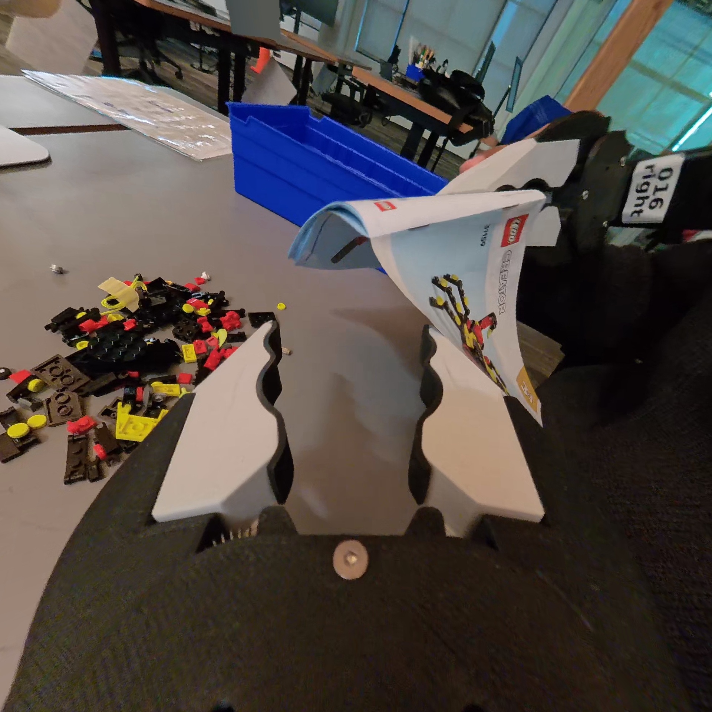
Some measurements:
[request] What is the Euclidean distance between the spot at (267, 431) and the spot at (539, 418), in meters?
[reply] ~0.199 m
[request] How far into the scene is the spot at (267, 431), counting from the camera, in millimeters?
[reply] ~79 mm
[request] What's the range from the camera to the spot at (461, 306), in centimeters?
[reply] ~15.3 cm
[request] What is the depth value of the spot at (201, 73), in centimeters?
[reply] ~358.7 cm
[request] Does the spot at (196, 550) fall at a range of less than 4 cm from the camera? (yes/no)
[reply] no
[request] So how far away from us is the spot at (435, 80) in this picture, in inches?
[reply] ~52.5 in
